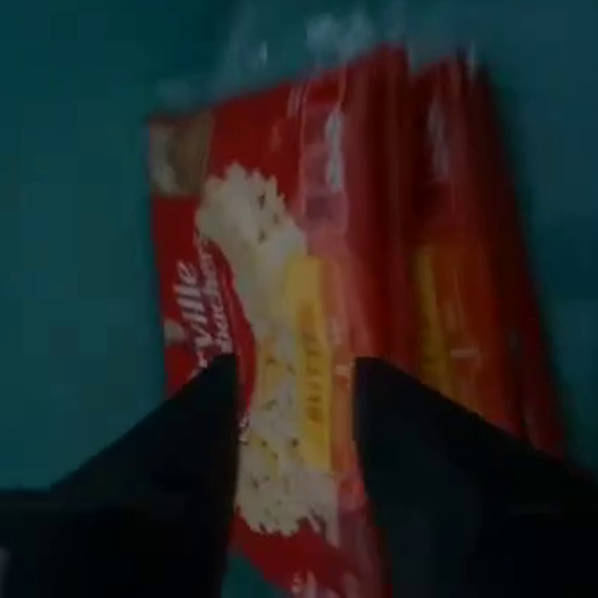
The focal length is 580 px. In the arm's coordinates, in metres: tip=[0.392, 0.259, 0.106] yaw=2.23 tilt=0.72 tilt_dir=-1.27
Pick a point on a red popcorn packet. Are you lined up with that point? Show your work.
Red popcorn packet: pixel (279, 166)
Spot straight below the gripper: (427, 337)
Gap right in the picture ≈ -0.038 m
Gap up in the picture ≈ 0.045 m
Picture right, in the arm's axes = (cos(yaw), sin(yaw)) = (cos(2.23), sin(2.23)) = (-0.612, 0.790)
Picture up, in the arm's axes = (-sin(yaw), cos(yaw)) = (-0.790, -0.612)
Move = gap right * picture right + gap up * picture up = -0.038 * (-0.612, 0.790) + 0.045 * (-0.790, -0.612) = (-0.012, -0.058) m
Target = tip + move = (0.392, 0.259) + (-0.012, -0.058) = (0.380, 0.201) m
Length of the move = sqrt((-0.012)^2 + (-0.058)^2) = 0.059 m
Lined up (within 0.02 m)? 0.059 >= 0.02, so no
